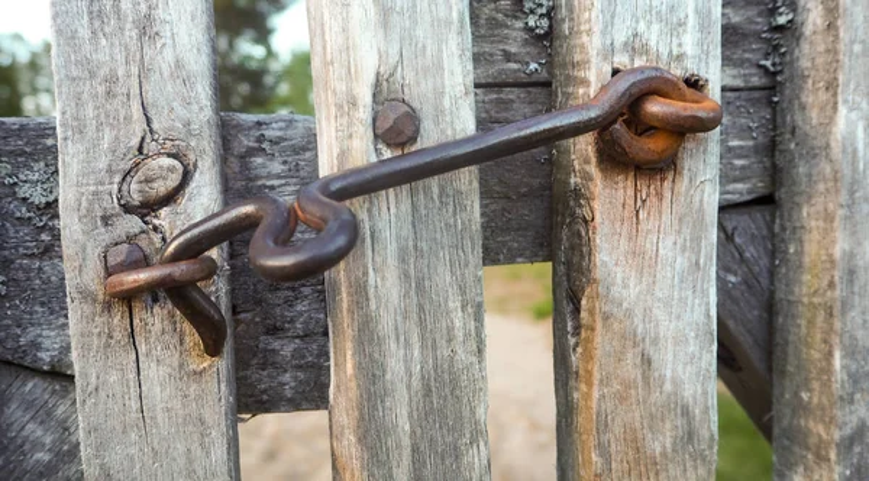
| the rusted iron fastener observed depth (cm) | 36 |
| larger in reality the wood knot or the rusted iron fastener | rusted iron fastener |
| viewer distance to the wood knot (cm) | 37 |
